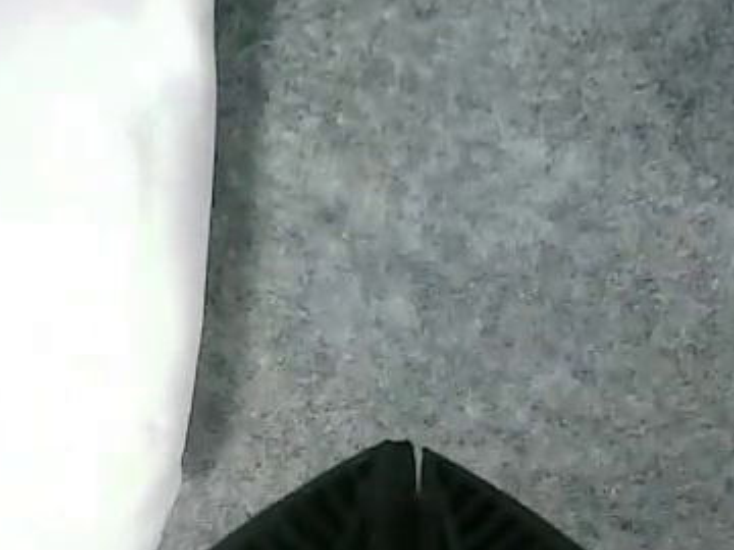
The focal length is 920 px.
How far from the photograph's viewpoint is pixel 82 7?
0.626ft

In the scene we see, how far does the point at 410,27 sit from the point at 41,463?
131mm

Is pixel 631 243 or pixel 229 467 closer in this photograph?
pixel 631 243

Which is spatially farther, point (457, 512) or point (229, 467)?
point (229, 467)

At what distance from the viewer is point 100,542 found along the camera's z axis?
22.6cm

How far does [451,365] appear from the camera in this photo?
0.686 ft

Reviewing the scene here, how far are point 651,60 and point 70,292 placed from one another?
134mm

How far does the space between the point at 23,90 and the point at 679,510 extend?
0.174 metres

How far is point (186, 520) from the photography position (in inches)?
9.18

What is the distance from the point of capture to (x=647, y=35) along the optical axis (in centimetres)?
17.8

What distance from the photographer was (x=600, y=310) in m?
0.200

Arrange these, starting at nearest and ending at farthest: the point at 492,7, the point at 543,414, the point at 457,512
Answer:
the point at 457,512, the point at 492,7, the point at 543,414

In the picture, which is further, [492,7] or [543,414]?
[543,414]

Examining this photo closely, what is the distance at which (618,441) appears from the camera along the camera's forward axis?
21.1 centimetres

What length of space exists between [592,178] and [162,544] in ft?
0.460

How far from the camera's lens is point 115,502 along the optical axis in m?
0.223

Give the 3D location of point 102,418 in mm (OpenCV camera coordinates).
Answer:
(-60, 33, 219)

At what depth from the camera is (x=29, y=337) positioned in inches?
8.56

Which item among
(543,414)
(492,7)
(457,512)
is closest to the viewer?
(457,512)

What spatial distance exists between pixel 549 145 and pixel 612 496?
0.088 metres

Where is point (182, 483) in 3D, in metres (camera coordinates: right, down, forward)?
(-0.045, 0.051, 0.229)

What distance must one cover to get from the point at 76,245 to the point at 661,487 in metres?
0.145

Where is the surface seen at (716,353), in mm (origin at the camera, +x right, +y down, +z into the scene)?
(79, 18, 200)
